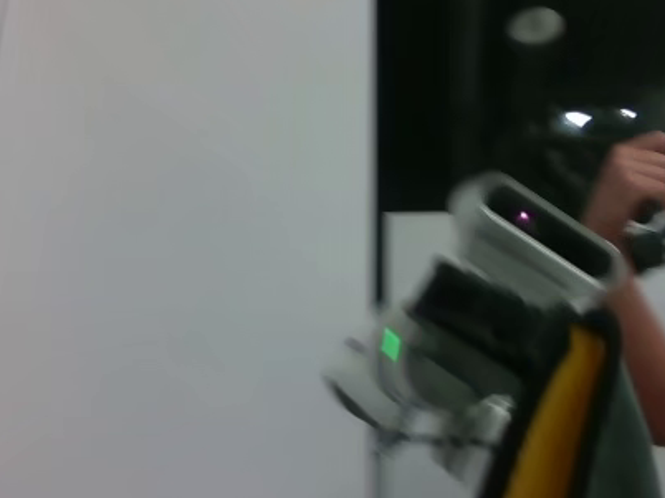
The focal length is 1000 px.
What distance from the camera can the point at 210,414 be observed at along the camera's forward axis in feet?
2.867

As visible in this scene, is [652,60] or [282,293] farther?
[652,60]

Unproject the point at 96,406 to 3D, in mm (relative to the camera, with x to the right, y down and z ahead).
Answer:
(-202, 135, 871)

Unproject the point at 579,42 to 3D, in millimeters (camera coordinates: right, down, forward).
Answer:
(976, -817, 3991)

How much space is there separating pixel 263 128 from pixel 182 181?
9.7cm

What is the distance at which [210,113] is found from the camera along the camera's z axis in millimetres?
998

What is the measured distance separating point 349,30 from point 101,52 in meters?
0.251

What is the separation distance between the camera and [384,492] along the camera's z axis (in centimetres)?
140.8

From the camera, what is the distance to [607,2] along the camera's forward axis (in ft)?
12.391

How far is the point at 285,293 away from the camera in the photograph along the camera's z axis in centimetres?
92.2

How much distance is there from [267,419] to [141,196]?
0.247 metres

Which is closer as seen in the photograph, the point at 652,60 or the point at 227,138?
the point at 227,138

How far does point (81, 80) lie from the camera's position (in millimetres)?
1005

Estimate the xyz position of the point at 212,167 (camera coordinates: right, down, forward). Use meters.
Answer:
(-0.115, -0.078, 0.972)

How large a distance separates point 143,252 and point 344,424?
9.62 inches

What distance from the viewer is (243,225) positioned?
94.8 cm

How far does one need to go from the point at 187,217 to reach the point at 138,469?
23.8 cm

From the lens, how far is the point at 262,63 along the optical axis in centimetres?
102.6

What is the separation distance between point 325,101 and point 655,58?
3.410 m

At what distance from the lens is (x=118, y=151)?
974 millimetres
